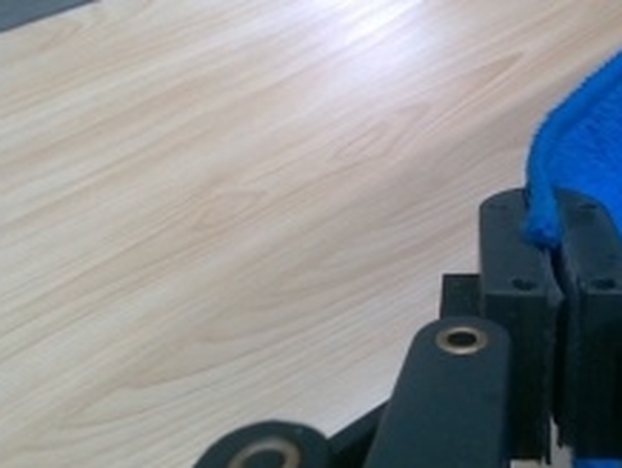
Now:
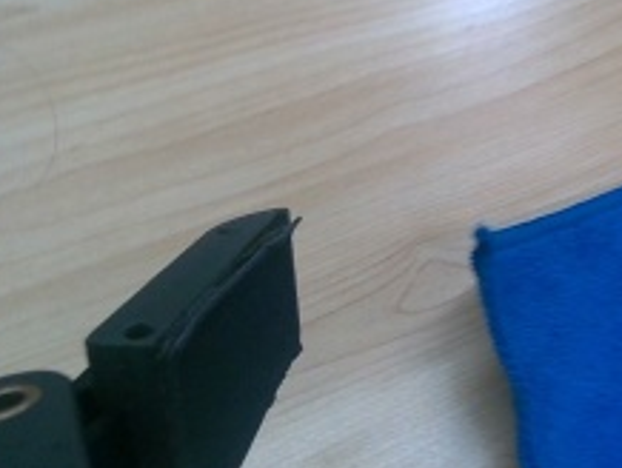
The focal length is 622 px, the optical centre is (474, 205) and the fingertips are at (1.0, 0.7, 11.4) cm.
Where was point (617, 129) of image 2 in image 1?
[358, 92]
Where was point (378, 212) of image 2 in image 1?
[185, 170]
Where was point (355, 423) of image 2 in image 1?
[170, 295]
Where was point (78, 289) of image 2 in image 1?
out of view
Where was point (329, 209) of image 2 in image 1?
[150, 175]
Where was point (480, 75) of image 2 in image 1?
[258, 72]
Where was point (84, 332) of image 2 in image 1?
out of view
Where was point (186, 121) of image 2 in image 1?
[41, 137]
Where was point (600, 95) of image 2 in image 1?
[346, 72]
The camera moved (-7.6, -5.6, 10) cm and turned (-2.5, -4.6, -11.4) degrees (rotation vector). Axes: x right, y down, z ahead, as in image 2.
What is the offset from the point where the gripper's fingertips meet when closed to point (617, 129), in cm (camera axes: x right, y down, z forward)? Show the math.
Match in image 1: (358, 92)
Lens distortion: small
Without the rotation = (358, 92) rotated by (2.5, 4.6, 11.4) degrees = (435, 49)
Disparity in x = 435 - 617 = -182 px
Pixels from centre = 435 - 474 = -39 px
Depth = (focal length * move right - pixels from centre * move ahead) / disparity = (622 * (-7.6) - (-39) * 10) / (-182) = (-4727.2 - (-390)) / (-182) = -4337.2 / (-182) = 23.8 cm
Right of the camera = (x - centre x) * depth / focal length = (617 - 474) * 23.8 / 622 = 5.5 cm
Down from the camera = (y - centre y) * depth / focal length = (129 - 205) * 23.8 / 622 = -2.9 cm
From the fingertips = (right, down, depth) - fingertips = (5.5, -2.9, 23.8) - (1.0, 0.7, 11.4) = (4.5, -3.6, 12.4) cm
Between the fingers? no
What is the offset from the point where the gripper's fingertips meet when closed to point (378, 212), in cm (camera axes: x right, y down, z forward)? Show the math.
Match in image 1: (185, 170)
Lens distortion: small
Without the rotation = (185, 170) rotated by (2.5, 4.6, 11.4) degrees = (257, 94)
Disparity in x = 257 - 378 = -121 px
Pixels from centre = 257 - 474 = -217 px
Depth = (focal length * move right - pixels from centre * move ahead) / disparity = (622 * (-7.6) - (-217) * 10) / (-121) = (-4727.2 - (-2170)) / (-121) = -2557.2 / (-121) = 21.1 cm
Right of the camera = (x - centre x) * depth / focal length = (378 - 474) * 21.1 / 622 = -3.3 cm
Down from the camera = (y - centre y) * depth / focal length = (212 - 205) * 21.1 / 622 = 0.2 cm
From the fingertips = (right, down, depth) - fingertips = (-3.3, 0.2, 21.1) - (1.0, 0.7, 11.4) = (-4.3, -0.5, 9.7) cm
Between the fingers? no
